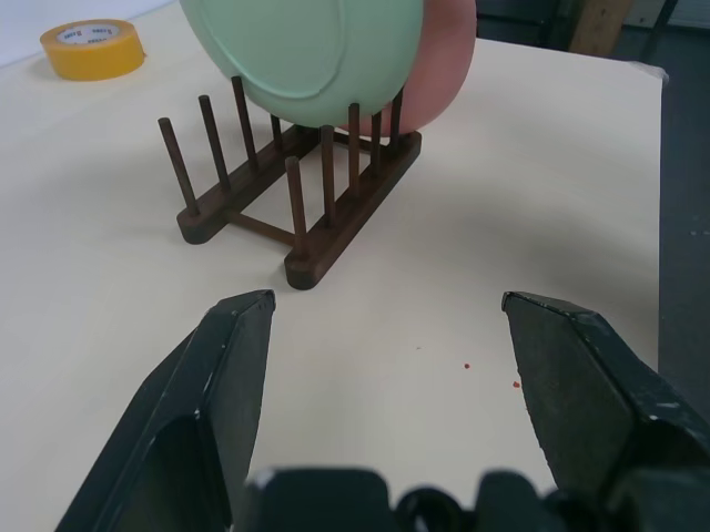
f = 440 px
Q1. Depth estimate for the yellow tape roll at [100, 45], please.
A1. Approximately 492 millimeters.

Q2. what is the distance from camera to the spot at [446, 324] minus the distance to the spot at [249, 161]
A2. Approximately -82 millimeters.

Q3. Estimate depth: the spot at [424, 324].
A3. Approximately 264 millimeters.

